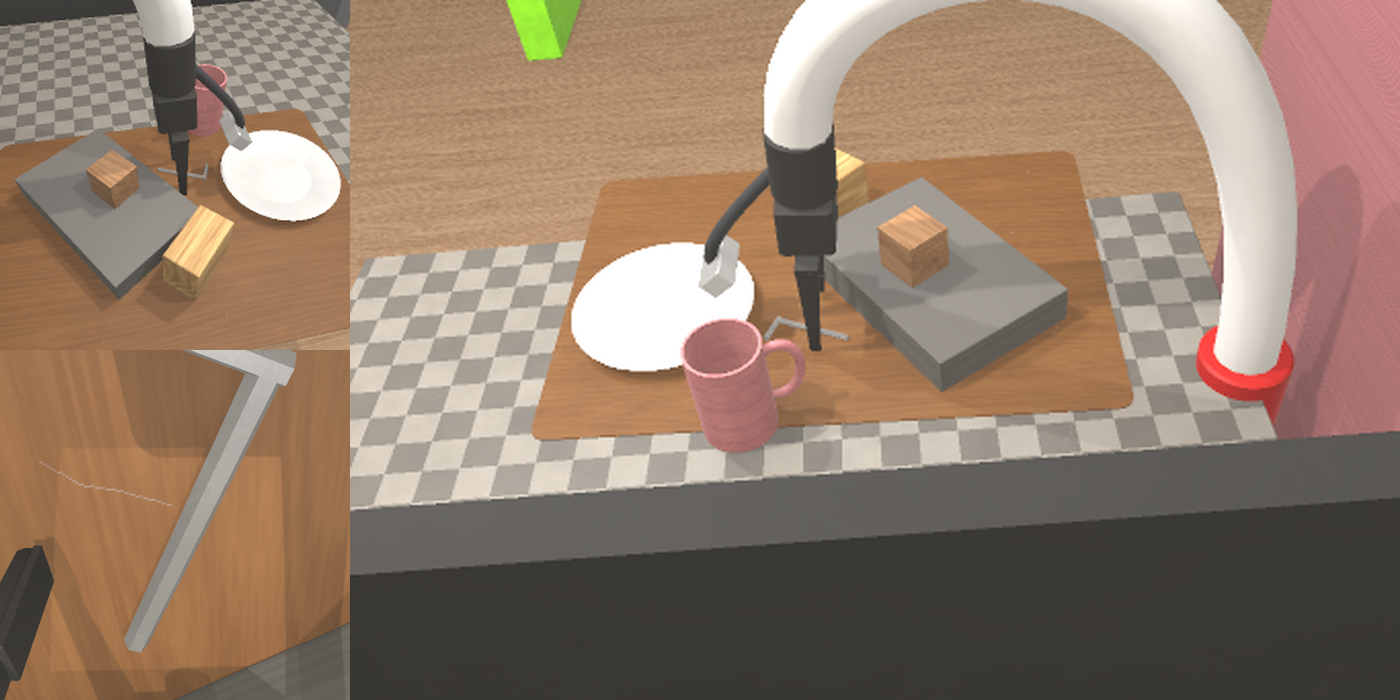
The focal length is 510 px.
Query: What's the camera's distance to the hex key located at (230, 438), in centimeters?
Result: 9.1 centimeters.
Query: Is the camera more than 20 centimeters away from the spot at pixel (322, 461)? Answer yes or no.
Result: No.
Query: Depth of the spot at pixel (135, 457) from the viewer, in centimeters?
Result: 10.1 centimeters.
Query: Tell me the distance from the viewpoint to the spot at pixel (340, 368). Report lengths in centimeters.
Result: 8.7 centimeters.
Query: depth of the spot at pixel (337, 500)
Report lengths in centimeters.
Result: 10.6 centimeters.
Query: Is the spot at pixel (89, 605) farther from the camera than the spot at pixel (68, 434)? Answer yes or no.
Result: Yes.
Query: Camera-to-spot at pixel (288, 642) range, in centimeters?
Result: 14.1 centimeters.
Query: distance from the hex key located at (230, 438) to the spot at pixel (135, 457), in centimeters?
Result: 2.0 centimeters.
